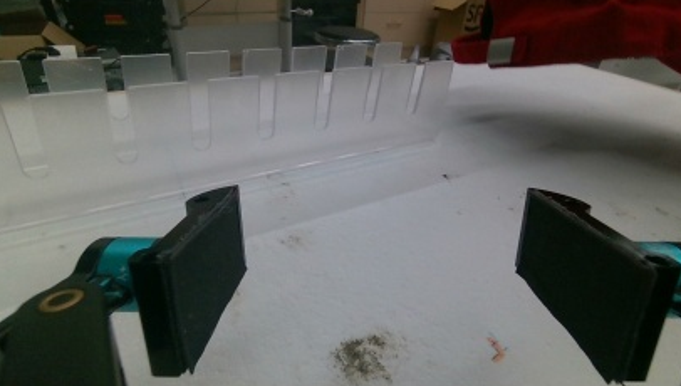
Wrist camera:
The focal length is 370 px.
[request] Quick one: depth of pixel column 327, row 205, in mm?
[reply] 239 millimeters
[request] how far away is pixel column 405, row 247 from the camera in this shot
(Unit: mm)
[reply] 210 millimeters
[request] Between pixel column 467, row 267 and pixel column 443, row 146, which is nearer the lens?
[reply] pixel column 467, row 267
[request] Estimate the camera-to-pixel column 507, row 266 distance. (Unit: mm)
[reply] 203 millimeters
